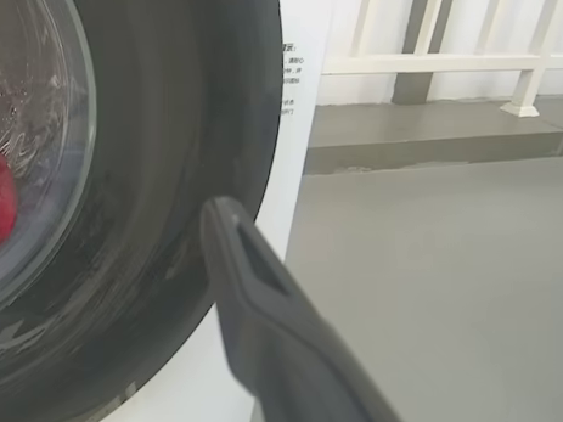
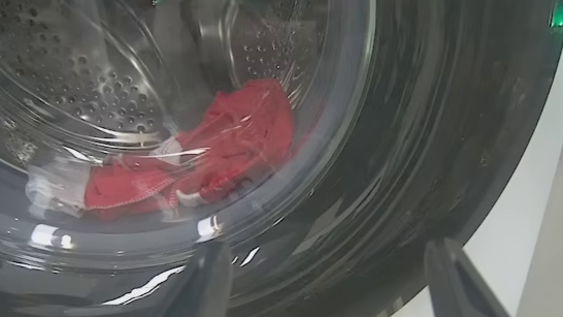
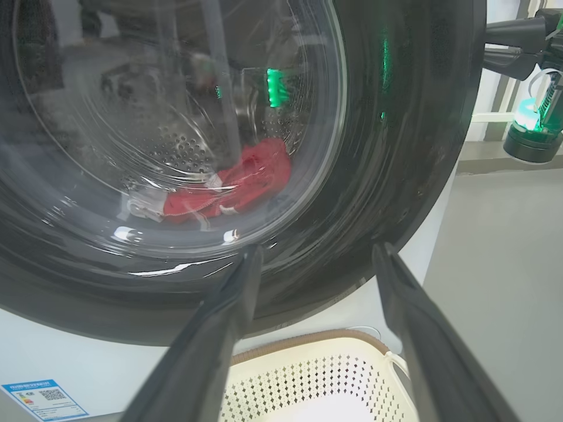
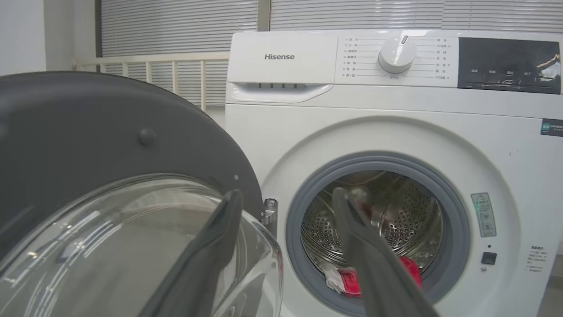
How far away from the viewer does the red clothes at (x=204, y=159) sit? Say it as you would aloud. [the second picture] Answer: Thirty-eight centimetres
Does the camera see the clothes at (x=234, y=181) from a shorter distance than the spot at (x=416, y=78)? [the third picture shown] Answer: No
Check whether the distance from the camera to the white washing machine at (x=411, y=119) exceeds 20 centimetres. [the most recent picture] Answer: Yes
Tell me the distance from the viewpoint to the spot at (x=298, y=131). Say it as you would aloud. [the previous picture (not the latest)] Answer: Thirty-one centimetres
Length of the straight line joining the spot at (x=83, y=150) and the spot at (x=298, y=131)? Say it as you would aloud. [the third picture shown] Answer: Twenty-four centimetres
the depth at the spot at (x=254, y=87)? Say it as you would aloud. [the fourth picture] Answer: Forty-four centimetres
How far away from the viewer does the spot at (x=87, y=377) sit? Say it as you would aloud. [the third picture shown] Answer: Forty centimetres
